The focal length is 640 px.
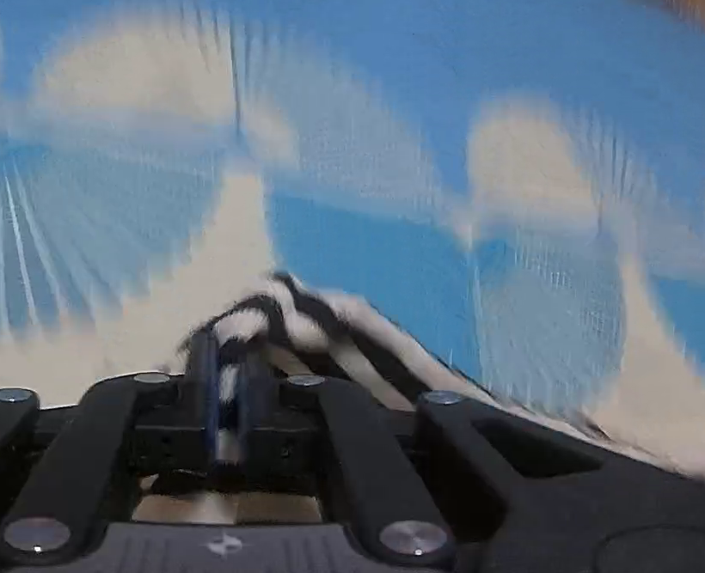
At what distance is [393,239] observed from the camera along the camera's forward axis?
1.277ft

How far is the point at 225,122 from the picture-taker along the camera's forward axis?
0.394m

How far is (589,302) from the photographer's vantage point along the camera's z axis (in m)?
0.424

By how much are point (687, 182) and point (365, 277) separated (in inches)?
16.72

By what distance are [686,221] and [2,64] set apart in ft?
1.929

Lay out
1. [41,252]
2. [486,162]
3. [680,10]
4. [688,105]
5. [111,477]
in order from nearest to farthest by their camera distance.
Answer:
[111,477] < [41,252] < [486,162] < [688,105] < [680,10]

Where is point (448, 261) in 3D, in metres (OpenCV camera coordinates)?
(0.060, -0.015, 0.396)

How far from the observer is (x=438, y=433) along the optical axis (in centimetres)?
9.1

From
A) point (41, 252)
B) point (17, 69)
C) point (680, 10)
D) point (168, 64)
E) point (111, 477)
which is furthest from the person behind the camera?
point (680, 10)

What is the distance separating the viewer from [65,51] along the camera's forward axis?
14.71 inches

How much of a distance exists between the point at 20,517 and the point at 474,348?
32.1 cm

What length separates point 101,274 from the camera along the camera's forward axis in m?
0.295

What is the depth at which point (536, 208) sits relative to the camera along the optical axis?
0.463 m

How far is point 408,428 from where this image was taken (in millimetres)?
98

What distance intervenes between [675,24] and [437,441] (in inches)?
44.04

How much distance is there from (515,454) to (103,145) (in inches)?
12.63

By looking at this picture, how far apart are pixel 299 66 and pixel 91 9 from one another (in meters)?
0.165

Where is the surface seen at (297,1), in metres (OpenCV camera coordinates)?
(-0.043, -0.250, 0.520)

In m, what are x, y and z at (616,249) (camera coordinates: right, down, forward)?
(0.209, -0.023, 0.472)

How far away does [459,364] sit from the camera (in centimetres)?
35.2

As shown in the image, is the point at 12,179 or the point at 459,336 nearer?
the point at 12,179
